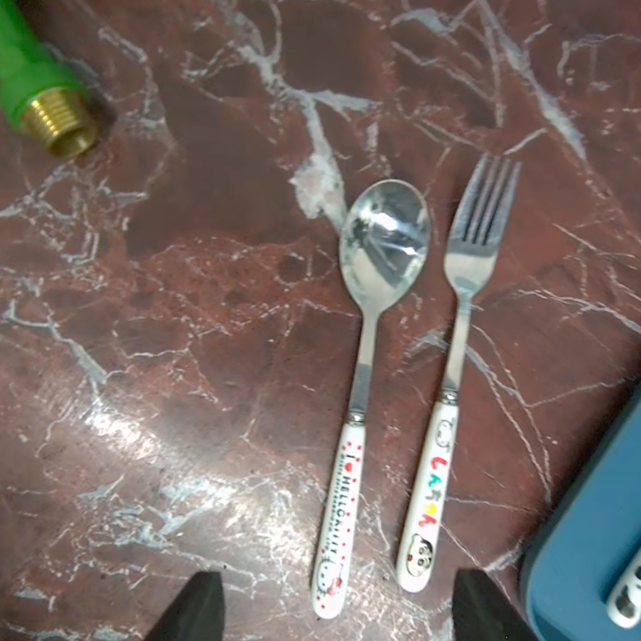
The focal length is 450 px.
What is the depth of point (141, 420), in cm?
18.8
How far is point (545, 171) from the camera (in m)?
0.205
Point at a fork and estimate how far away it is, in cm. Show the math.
Position in the image: (479, 223)
Endpoints: (399, 584), (494, 158)
Size in pixels = sqrt((494 - 399)**2 + (584 - 158)**2) = 436 px
True size ~ 18.2 cm
Depth = focal length * true size / size in pixels = 450 * 18.2 / 436 = 18.8 cm
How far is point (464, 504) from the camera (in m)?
0.214
